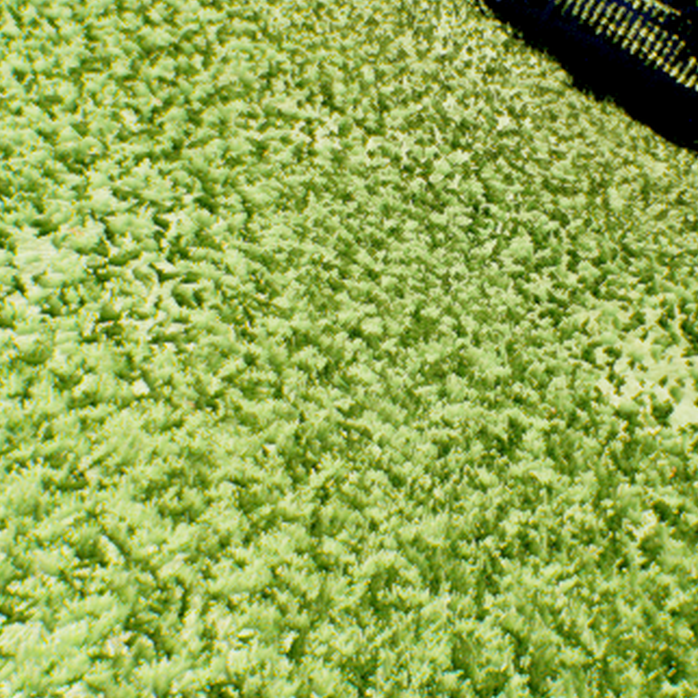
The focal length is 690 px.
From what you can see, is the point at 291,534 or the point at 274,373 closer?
the point at 291,534

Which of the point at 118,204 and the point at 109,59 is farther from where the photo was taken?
the point at 109,59

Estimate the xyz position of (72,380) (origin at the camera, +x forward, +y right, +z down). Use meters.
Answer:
(2.89, -1.03, 0.09)

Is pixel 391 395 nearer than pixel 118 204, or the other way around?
pixel 391 395

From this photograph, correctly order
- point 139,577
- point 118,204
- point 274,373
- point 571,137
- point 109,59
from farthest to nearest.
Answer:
point 571,137, point 109,59, point 118,204, point 274,373, point 139,577

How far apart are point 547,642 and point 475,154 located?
4.52m

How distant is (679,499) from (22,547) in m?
2.97

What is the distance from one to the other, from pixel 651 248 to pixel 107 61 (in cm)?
475

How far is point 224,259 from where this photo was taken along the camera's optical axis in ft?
12.3

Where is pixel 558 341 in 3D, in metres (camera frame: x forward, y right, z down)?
(4.38, 1.37, -0.06)

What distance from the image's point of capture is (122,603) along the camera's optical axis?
2.37 metres

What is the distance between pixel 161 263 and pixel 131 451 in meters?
1.22

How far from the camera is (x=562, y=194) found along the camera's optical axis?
6211 millimetres

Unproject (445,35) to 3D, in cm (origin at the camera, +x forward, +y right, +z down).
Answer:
(882, 131, -427)

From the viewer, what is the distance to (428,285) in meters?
4.28

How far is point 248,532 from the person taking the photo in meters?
2.72

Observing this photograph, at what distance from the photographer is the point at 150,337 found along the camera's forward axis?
10.8 ft

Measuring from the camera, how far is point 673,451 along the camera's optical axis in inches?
156

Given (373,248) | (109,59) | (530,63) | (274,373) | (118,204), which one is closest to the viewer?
(274,373)

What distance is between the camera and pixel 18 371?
2913 mm

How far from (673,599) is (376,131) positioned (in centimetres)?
413

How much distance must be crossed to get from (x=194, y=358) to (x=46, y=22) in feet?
11.4

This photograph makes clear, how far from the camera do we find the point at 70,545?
2503 millimetres
